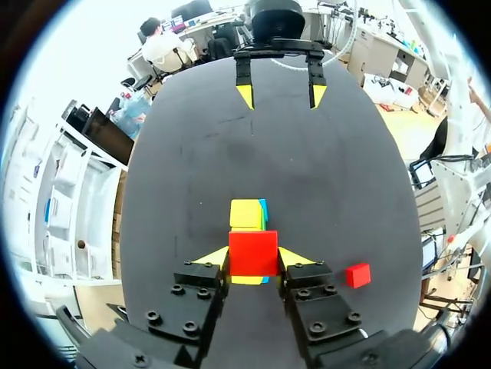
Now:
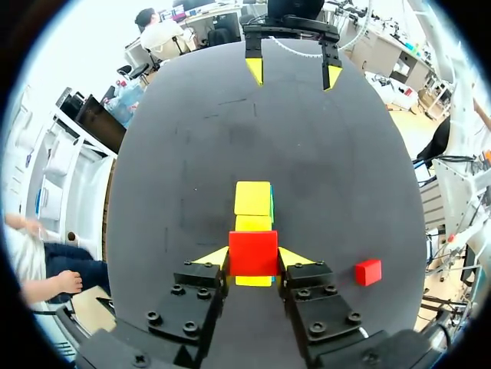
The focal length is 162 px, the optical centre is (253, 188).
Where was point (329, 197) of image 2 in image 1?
[320, 206]
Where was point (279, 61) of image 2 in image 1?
[273, 76]
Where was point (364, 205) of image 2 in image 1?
[355, 212]
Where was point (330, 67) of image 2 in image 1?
[315, 86]
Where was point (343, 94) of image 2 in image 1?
[336, 106]
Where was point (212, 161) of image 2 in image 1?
[214, 176]
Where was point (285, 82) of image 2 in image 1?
[280, 97]
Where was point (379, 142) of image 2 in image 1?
[371, 150]
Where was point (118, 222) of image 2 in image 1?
[130, 231]
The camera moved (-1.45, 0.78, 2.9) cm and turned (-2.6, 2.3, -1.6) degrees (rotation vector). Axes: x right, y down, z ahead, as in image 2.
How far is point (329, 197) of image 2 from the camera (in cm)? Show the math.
Same point in image 1: (320, 206)
Lens distortion: too large to triangulate
Depth by eye ≈ 22.5 cm
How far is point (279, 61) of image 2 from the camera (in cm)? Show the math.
Same point in image 1: (273, 76)
Lens distortion: too large to triangulate
Depth by eye ≈ 34.0 cm
